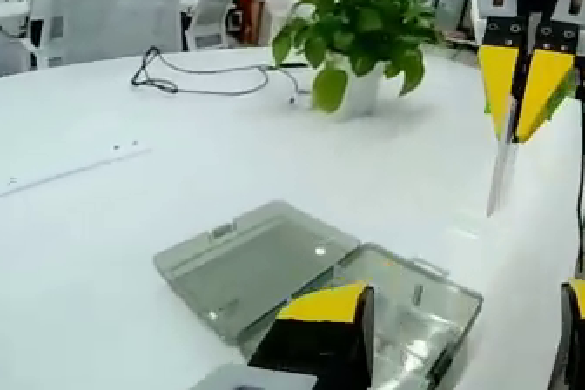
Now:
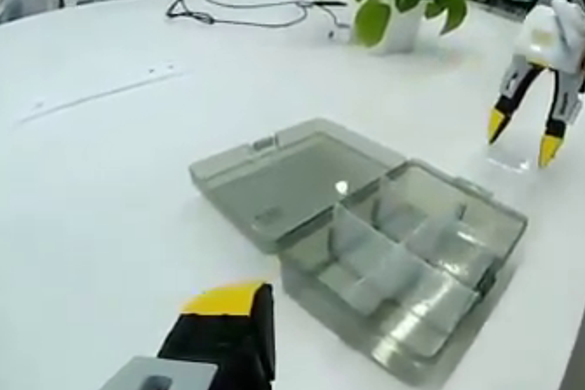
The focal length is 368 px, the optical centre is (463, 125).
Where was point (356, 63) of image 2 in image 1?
[316, 131]
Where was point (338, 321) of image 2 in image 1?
out of view
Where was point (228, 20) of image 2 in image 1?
[191, 88]
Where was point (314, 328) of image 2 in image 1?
out of view
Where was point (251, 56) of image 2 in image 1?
[212, 129]
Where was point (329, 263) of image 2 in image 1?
hidden
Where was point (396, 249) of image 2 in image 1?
hidden
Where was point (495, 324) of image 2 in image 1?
out of view
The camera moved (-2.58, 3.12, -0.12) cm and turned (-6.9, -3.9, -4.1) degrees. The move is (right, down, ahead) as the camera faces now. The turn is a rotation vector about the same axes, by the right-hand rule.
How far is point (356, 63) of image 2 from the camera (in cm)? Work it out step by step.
Same point in image 1: (316, 131)
Lens distortion: too large to triangulate
Depth by eye ≈ 64.1 cm
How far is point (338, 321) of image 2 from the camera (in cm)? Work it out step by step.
Same point in image 1: out of view, so can't triangulate
Depth by eye ≈ 19.3 cm
